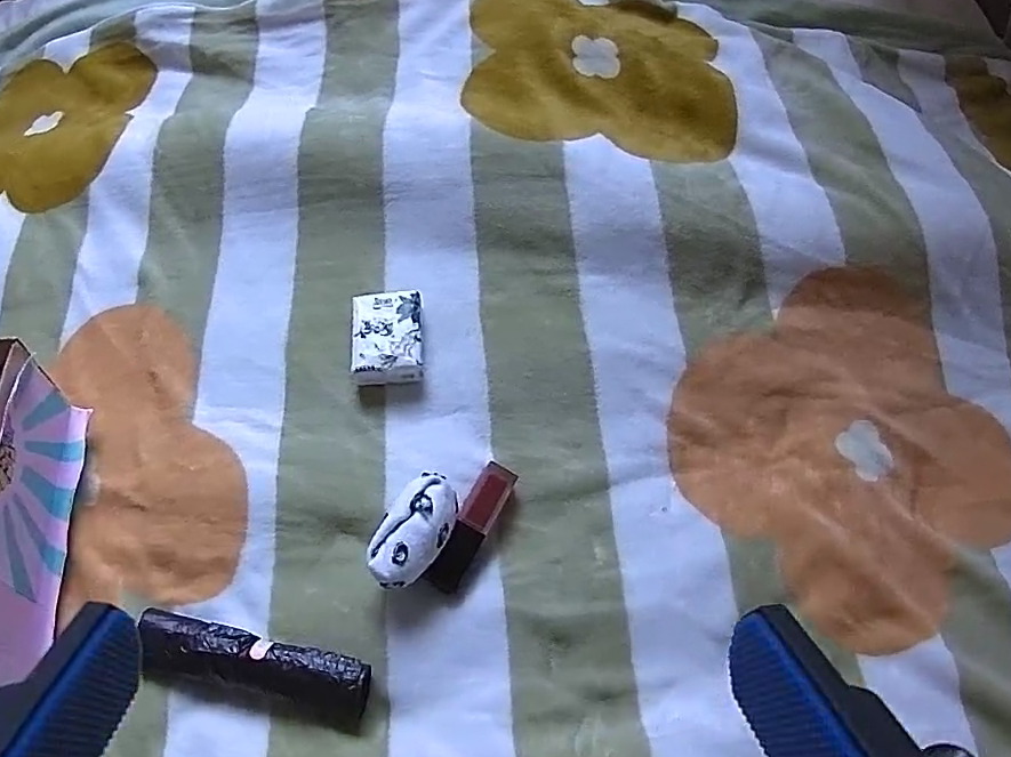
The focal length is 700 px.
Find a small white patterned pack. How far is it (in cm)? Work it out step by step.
Position in the image: (391, 338)
Endpoints: (351, 340), (423, 337)
Apparent size = √((423 − 351)² + (340 − 337)²) = 72 px
Real size ≈ 4.9 cm
Distance from the camera = focal length × real size / apparent size = 700 × 4.9 / 72 = 47.6 cm
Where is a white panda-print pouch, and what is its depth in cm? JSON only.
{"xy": [411, 532], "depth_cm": 39.0}
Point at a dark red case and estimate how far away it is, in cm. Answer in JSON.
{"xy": [481, 508], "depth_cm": 42.0}
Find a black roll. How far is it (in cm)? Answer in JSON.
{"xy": [255, 668], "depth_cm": 37.8}
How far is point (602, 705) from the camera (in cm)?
37.0
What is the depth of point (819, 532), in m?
0.389
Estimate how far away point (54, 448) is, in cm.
43.7
